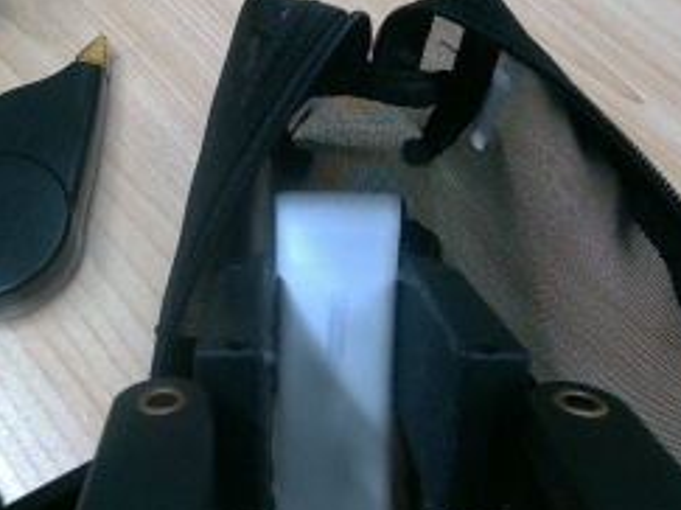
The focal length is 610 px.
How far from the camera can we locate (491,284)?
0.184m

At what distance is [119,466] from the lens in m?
0.059

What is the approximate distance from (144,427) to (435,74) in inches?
5.27

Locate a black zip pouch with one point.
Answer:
(578,292)

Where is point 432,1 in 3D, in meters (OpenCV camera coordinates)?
(0.021, -0.058, 0.145)

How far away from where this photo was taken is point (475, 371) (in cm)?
7.5

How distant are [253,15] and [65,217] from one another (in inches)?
2.86

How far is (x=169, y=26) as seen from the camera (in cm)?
21.6

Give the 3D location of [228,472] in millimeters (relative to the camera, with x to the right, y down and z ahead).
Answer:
(-14, 28, 76)

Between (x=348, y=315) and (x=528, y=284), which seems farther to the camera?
(x=528, y=284)

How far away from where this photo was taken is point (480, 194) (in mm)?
195

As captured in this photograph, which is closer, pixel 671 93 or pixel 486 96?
pixel 486 96

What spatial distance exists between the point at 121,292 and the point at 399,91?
96 millimetres

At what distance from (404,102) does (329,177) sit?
3.3cm

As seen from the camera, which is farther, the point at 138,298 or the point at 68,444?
the point at 138,298

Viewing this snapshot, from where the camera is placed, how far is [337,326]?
0.096 meters

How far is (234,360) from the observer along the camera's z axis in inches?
2.91

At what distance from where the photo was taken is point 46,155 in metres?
0.168
